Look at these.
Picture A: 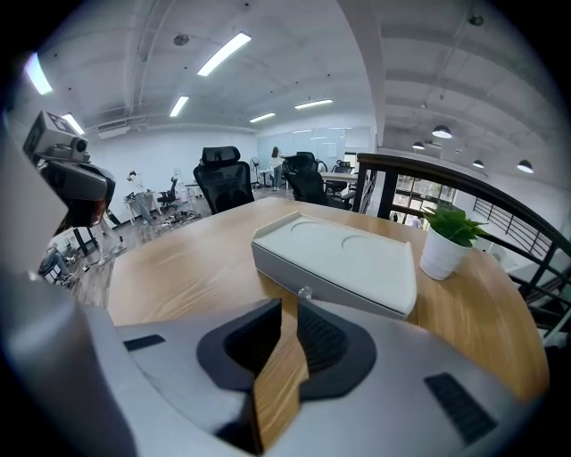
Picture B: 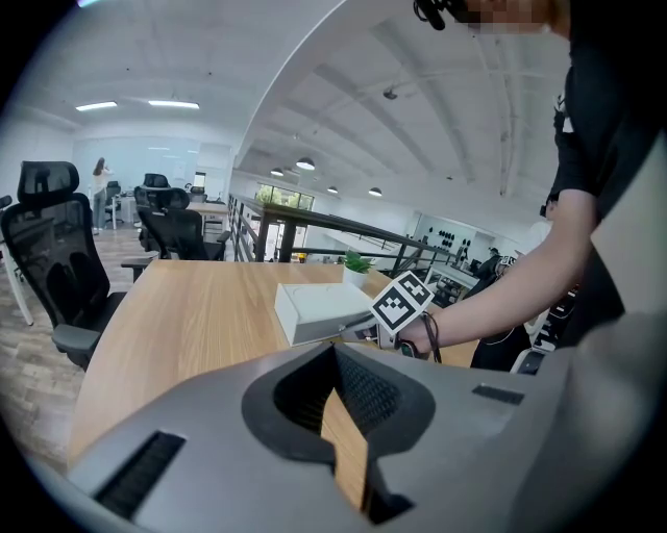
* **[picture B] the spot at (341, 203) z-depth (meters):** 6.396
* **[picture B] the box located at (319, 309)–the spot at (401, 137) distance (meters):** 4.861
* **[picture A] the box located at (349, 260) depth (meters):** 0.175
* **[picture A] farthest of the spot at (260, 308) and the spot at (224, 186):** spot at (224, 186)
